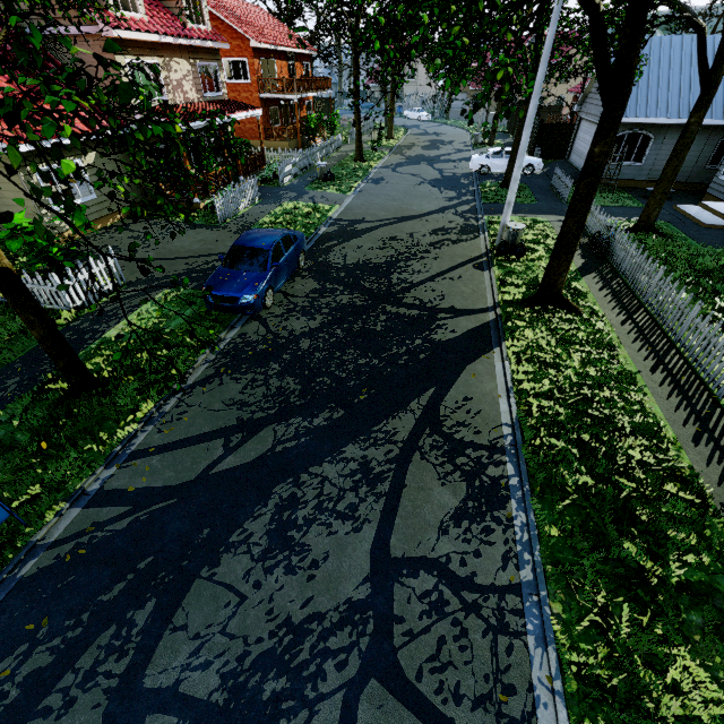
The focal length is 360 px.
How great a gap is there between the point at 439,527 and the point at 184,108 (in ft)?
22.4

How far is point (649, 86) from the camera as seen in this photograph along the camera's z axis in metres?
18.5

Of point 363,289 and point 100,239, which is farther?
point 100,239

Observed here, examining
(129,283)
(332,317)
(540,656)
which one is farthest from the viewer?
(129,283)

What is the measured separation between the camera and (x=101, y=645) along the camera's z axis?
4.30m

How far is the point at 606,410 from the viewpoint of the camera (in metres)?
7.20

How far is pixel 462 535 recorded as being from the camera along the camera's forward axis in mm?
5344

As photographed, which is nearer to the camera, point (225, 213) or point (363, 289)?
point (363, 289)

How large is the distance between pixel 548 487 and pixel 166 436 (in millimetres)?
6815

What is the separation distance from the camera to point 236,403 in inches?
294

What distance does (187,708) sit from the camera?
153 inches

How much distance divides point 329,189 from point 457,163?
12.3 m

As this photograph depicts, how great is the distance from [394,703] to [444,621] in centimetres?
100

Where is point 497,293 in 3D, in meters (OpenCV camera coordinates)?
(4.17, -2.11, 11.16)

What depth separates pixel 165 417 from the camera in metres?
7.15

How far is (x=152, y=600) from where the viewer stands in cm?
467

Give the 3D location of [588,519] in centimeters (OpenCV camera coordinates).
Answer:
(346, 241, 553)

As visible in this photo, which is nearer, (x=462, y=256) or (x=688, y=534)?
(x=688, y=534)

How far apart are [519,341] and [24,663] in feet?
33.2

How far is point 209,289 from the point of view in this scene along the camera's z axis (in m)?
3.61

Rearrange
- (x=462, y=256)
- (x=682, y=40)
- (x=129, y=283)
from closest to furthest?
1. (x=129, y=283)
2. (x=462, y=256)
3. (x=682, y=40)

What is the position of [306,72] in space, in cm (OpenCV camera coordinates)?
(-566, -2919, 3656)

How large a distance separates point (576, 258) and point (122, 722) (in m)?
15.7
